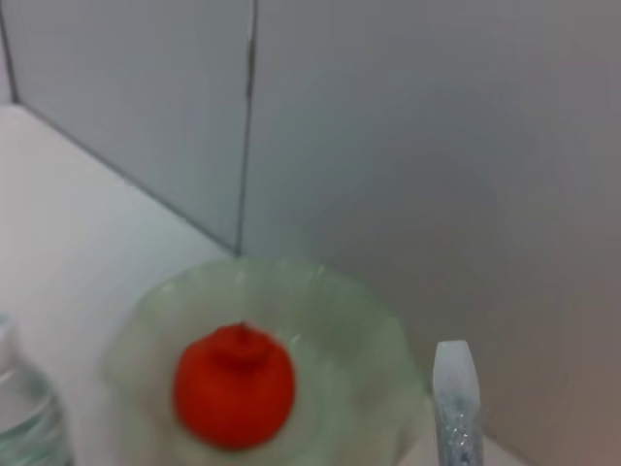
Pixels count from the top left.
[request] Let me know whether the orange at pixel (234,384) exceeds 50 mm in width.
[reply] Yes.
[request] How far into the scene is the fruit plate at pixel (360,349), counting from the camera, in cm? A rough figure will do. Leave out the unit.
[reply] 46
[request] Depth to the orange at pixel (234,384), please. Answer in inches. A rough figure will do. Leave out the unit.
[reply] 15
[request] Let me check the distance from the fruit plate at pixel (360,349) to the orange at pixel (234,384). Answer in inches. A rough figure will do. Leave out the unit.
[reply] 4
